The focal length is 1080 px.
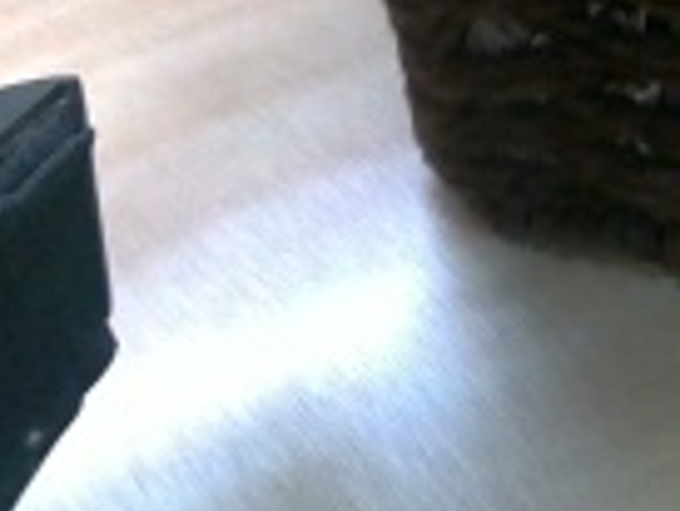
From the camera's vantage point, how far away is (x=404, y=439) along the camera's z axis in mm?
131

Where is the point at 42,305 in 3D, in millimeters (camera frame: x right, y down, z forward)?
(-23, 4, 91)

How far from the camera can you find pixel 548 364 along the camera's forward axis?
0.429 feet

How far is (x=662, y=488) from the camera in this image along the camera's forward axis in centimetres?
12.4

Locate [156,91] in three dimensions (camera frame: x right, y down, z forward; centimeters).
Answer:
(-2.5, -2.3, 15.3)

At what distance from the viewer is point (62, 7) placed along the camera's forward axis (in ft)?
0.527

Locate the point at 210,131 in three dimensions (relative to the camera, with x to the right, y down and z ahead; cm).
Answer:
(-1.7, -1.7, 15.0)

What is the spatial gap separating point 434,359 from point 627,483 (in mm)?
27

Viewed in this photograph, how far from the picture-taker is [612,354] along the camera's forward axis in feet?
0.426

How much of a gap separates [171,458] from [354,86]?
0.053 m

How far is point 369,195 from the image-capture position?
14.2cm

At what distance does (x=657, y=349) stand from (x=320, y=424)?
0.042 meters

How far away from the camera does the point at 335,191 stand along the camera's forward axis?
0.143 meters

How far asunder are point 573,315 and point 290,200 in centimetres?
4.0

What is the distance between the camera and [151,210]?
147 mm

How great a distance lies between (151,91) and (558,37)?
0.075 m

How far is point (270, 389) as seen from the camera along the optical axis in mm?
137

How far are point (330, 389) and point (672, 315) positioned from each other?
0.043 metres
